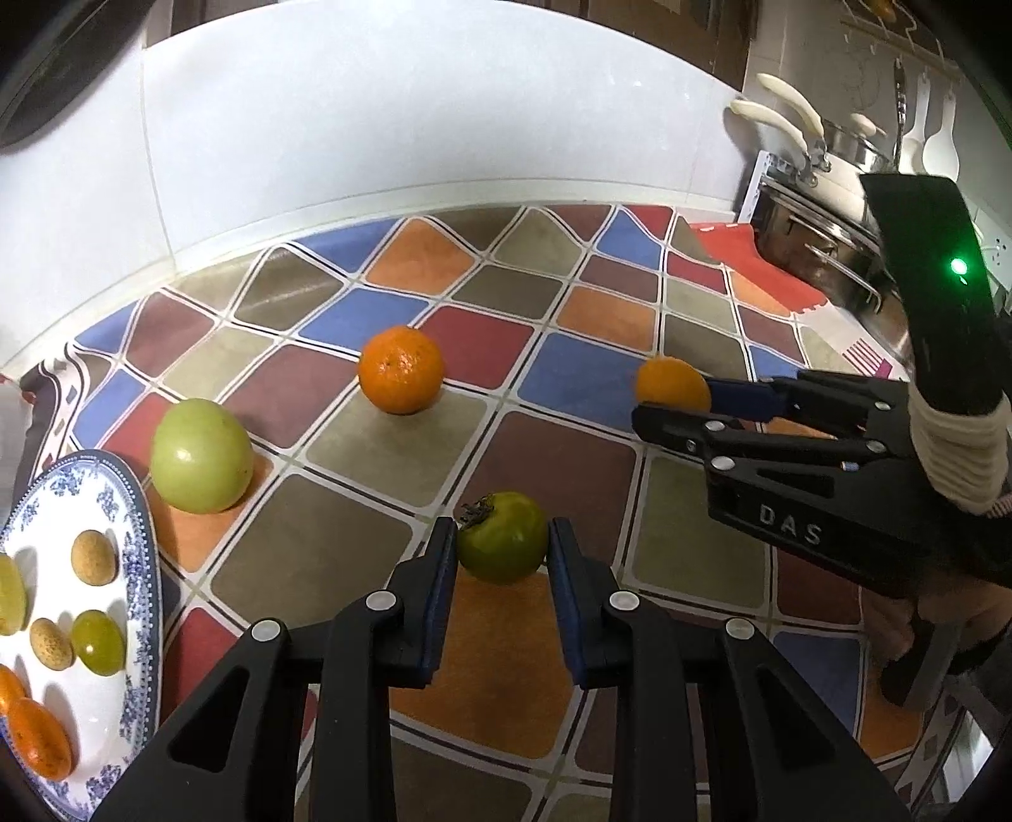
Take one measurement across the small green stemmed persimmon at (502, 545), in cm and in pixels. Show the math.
Physical size ~ 2.8 cm
Edges: (500, 492), (504, 585)
Apparent size = sqrt((504 - 500)**2 + (585 - 492)**2) = 93 px
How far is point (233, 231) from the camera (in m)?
0.221
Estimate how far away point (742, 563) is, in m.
0.144
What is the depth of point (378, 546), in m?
0.141
